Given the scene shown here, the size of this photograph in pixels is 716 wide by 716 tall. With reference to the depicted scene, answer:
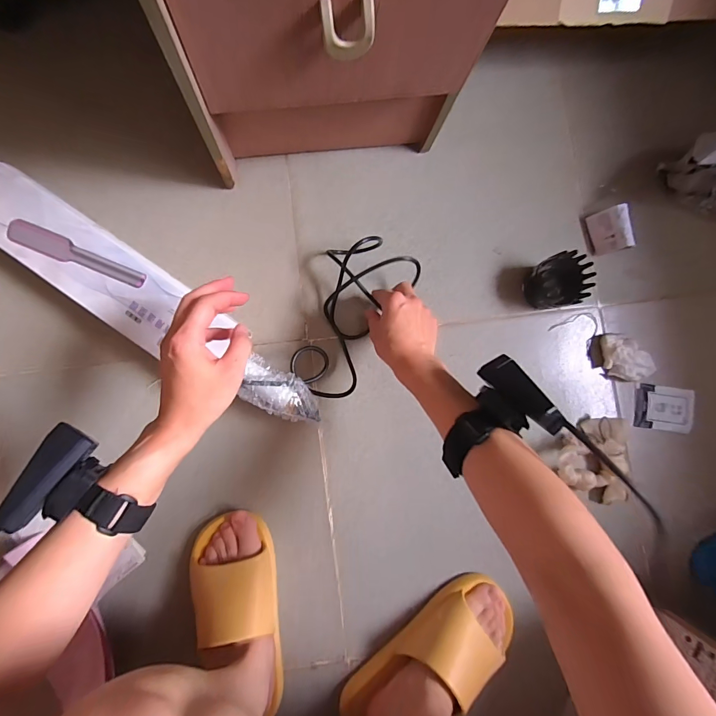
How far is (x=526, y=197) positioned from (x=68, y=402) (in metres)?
0.674

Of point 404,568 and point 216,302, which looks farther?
point 404,568

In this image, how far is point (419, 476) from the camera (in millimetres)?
518

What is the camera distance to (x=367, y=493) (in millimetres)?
512

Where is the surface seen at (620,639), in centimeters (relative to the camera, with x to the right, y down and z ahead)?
(13.0, 14.0, 20.9)

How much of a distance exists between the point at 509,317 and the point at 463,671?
16.43 inches

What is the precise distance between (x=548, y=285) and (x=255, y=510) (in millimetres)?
470

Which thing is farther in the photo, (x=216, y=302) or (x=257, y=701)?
(x=257, y=701)

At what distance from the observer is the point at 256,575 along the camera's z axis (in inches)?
17.75

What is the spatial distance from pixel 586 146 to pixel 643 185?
9.5cm

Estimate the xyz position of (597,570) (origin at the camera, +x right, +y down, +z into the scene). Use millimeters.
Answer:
(136, 121, 237)

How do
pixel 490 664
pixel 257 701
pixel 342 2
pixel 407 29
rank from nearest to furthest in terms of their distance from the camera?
pixel 342 2
pixel 407 29
pixel 257 701
pixel 490 664

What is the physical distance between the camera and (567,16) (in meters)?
0.450

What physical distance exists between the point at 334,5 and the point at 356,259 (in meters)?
0.273

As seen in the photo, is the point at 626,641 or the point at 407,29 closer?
the point at 626,641

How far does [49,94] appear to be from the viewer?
0.539 metres

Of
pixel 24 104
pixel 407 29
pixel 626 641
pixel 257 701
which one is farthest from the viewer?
pixel 24 104

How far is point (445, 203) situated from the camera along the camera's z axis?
0.537 metres

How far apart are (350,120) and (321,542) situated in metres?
0.542

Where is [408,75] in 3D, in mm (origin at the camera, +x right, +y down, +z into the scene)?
(47, -276, 368)

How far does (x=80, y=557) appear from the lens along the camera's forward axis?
254 millimetres

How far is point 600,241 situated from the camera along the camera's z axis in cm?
53.4

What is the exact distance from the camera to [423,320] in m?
0.417
